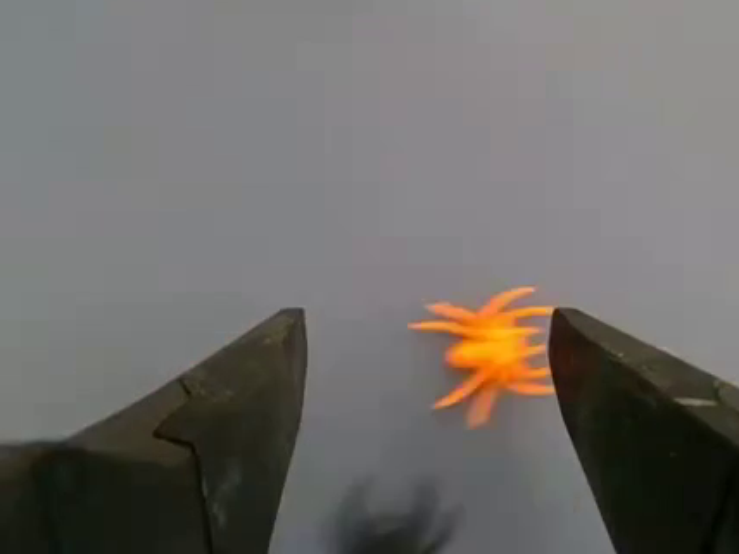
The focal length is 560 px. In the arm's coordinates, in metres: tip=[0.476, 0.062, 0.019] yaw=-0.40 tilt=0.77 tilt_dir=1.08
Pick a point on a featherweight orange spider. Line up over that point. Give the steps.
Featherweight orange spider: at (492, 349)
Going straight down, the gripper lands at: (415, 357)
Gap right in the image ≈ 0.019 m
Gap up in the image ≈ 0.001 m
Image right, in the arm's axes = (cos(yaw), sin(yaw)) = (cos(-0.40), sin(-0.40)) = (0.921, -0.389)
Image up, in the arm's axes = (-sin(yaw), cos(yaw)) = (0.389, 0.921)
Move = gap right × image right + gap up × image up = 0.019 × (0.921, -0.389) + 0.001 × (0.389, 0.921) = (0.018, -0.006) m
New position = tip + move = (0.476, 0.062) + (0.018, -0.006) = (0.494, 0.056) m
Length of the move = √(0.018² + (-0.006)²) = 0.019 m
Lined up before moving (within 0.02 m)? 0.019 < 0.02, so yes
